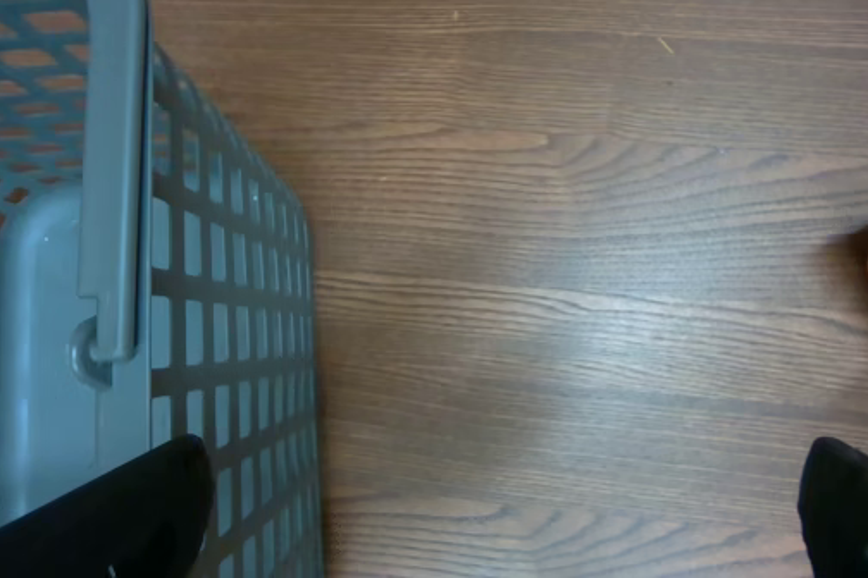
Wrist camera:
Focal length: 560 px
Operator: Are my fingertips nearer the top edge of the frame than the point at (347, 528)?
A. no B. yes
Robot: B
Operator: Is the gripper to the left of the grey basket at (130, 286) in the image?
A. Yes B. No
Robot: B
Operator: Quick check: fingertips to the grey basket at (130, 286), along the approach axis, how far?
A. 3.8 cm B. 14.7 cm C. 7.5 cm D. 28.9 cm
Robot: C
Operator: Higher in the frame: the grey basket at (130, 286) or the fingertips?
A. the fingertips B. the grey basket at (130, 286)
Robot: B
